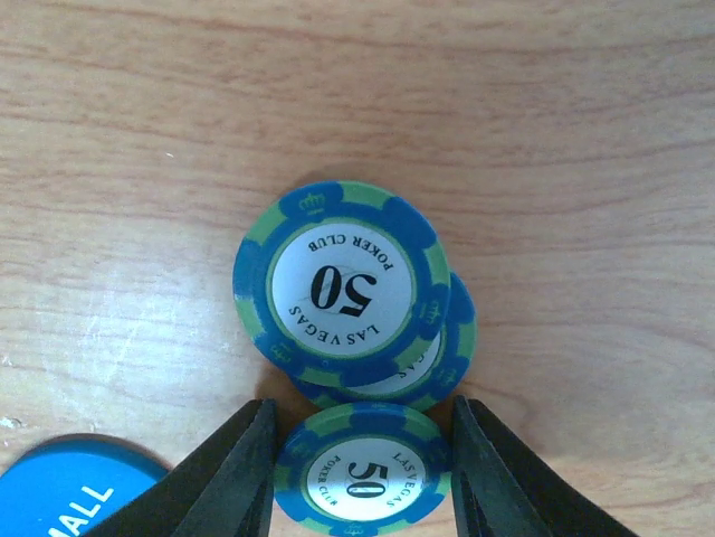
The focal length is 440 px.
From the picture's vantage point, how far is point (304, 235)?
7.6 centimetres

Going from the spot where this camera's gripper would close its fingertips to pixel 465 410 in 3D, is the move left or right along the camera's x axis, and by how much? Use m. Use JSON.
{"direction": "right", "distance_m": 0.020}

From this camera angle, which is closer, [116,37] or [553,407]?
[116,37]

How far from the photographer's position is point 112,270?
0.086 metres

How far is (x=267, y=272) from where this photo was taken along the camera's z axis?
3.08 inches

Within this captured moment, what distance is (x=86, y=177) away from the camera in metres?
0.080

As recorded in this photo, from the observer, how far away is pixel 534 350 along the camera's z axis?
3.60 inches

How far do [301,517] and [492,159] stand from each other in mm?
83

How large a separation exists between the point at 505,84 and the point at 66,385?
107 mm

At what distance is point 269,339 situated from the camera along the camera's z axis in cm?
8.1

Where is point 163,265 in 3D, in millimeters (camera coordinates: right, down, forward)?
(-38, 0, 85)

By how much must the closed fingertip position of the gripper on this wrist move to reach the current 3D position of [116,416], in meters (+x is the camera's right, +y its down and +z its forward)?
(-0.055, -0.001, 0.001)

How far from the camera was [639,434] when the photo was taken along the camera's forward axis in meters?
0.098

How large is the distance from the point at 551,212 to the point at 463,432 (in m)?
0.045

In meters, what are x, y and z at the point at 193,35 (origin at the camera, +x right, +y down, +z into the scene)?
(-0.028, -0.039, 0.073)

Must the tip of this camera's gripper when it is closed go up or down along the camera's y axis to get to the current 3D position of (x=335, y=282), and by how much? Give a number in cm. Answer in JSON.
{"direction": "up", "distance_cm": 3.1}

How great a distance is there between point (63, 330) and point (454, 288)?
0.263 feet

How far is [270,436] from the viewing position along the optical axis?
9.1cm

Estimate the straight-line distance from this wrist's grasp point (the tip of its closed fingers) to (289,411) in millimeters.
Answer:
16

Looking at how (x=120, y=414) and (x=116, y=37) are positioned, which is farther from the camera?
(x=120, y=414)

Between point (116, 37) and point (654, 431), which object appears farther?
point (654, 431)

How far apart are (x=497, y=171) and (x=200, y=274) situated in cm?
6.0

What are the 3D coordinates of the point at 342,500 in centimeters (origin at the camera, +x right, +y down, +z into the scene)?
(-0.3, 4.9, 9.2)

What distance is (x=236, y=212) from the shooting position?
0.082m

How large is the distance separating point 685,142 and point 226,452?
9.5cm
